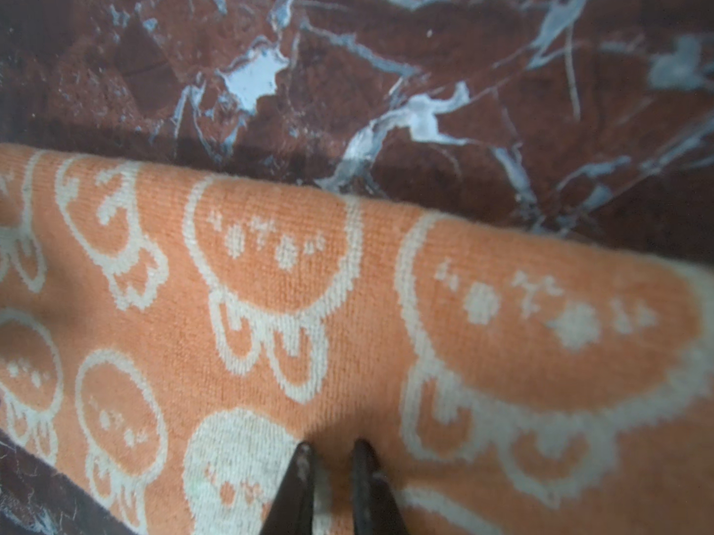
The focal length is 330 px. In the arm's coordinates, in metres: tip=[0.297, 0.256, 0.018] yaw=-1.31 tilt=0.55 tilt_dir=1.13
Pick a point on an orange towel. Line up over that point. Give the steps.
Orange towel: at (574, 393)
Spot straight below the gripper: (325, 457)
Offset right in the image ~ 0.054 m
Offset up in the image ~ 0.034 m
Image right, in the arm's axes = (cos(yaw), sin(yaw)) = (cos(-1.31), sin(-1.31)) = (0.258, -0.966)
Image up, in the arm's axes = (-sin(yaw), cos(yaw)) = (0.966, 0.258)
Move = offset right * image right + offset up * image up = 0.054 * (0.258, -0.966) + 0.034 * (0.966, 0.258) = (0.047, -0.043) m
Target = tip + move = (0.297, 0.256) + (0.047, -0.043) = (0.344, 0.213) m
Length of the move = sqrt(0.047**2 + (-0.043)**2) = 0.064 m
Lined up already (within 0.02 m)? 0.064 >= 0.02, so no
